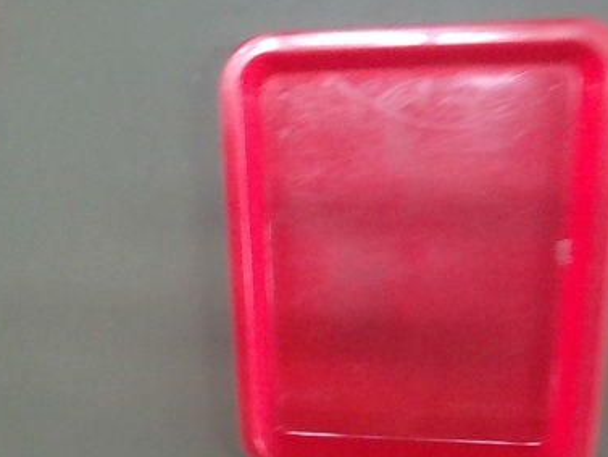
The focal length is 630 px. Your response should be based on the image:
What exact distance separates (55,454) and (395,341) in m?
0.328

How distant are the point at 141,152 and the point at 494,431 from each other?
0.353m

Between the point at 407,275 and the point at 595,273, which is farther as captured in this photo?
the point at 407,275

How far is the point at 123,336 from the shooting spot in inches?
20.38

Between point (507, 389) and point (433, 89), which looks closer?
point (433, 89)

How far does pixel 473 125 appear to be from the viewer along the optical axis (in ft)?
1.462

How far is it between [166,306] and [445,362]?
8.97 inches

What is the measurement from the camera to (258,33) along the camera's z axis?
1.497ft

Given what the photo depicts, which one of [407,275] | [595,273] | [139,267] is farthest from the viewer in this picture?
[139,267]

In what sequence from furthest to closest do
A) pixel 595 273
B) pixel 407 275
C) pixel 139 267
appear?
pixel 139 267 > pixel 407 275 > pixel 595 273

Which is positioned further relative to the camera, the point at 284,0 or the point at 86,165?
the point at 86,165

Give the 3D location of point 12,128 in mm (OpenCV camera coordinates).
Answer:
(-231, -79, 497)

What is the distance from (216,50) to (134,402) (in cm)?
29.8

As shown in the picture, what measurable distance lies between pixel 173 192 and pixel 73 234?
0.094 m

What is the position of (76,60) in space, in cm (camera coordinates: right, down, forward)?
(-17.2, -12.6, 48.0)

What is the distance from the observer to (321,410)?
0.502m

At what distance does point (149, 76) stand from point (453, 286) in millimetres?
277

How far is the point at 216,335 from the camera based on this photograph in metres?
0.505

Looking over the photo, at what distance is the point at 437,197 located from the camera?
459 mm

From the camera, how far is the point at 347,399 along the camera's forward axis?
0.497 metres

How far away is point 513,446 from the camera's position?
1.581ft

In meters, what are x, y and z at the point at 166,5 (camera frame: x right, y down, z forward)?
(-0.099, -0.160, 0.462)

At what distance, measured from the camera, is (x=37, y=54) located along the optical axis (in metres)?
0.483
